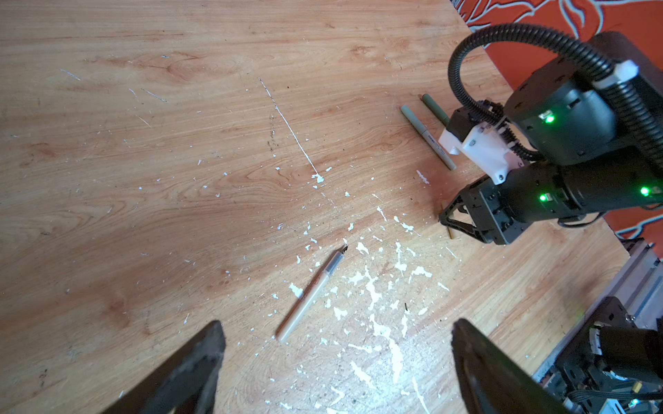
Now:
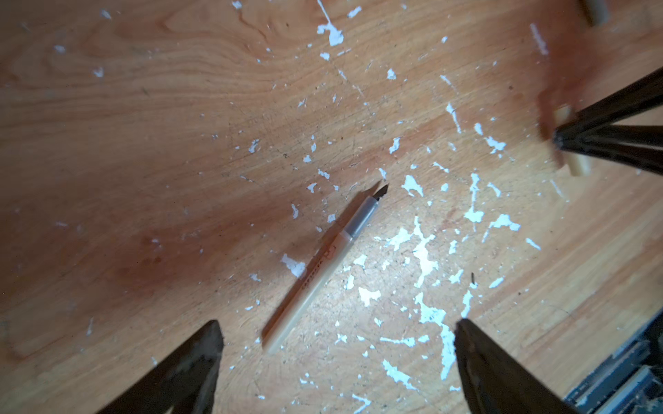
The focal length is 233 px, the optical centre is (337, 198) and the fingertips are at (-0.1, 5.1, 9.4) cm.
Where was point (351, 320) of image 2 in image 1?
[329, 329]
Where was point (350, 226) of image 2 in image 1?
[327, 267]
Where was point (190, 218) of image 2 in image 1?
[245, 261]
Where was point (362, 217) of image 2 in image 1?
[334, 262]
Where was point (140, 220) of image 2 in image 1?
[222, 260]
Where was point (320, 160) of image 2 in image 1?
[312, 233]
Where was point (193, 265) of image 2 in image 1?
[243, 286]
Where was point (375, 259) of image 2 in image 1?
[343, 290]
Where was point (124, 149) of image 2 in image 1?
[221, 226]
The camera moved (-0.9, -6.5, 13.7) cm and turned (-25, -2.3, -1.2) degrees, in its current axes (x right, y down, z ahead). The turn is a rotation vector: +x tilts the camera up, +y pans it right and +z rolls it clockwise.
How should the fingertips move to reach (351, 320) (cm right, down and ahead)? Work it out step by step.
Same point in image 1: (329, 329)
Lens distortion: small
Without the rotation = (329, 329) rotated by (25, 2.3, 1.2) degrees = (338, 216)
Disparity in y = 216 - 320 = -104 px
Pixels from centre = 216 - 198 = 18 px
Depth = (focal length · move down - pixels from centre · move ahead) / disparity = (233 · (-6.5) - 18 · 13.7) / (-104) = (-1514.5 - 246.6) / (-104) = -1761.1 / (-104) = 16.9 cm
Right of the camera ≈ 1.1 cm
Down from the camera ≈ 8.2 cm
Offset = (right, down, depth) - fingertips = (1.1, 8.2, 16.9) - (-0.1, 5.1, 9.4) = (1.2, 3.1, 7.5) cm
If I closed now, would that point be between the fingertips? no
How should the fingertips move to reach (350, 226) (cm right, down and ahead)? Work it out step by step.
Same point in image 1: (327, 267)
Lens distortion: small, but non-square pixels can throw off triangulation
Estimated depth ≈ 15.1 cm
Right of the camera ≈ 0.9 cm
Down from the camera ≈ 1.6 cm
Offset = (right, down, depth) - fingertips = (0.9, 1.6, 15.1) - (-0.1, 5.1, 9.4) = (1.0, -3.5, 5.7) cm
If I closed now, would that point be between the fingertips? no
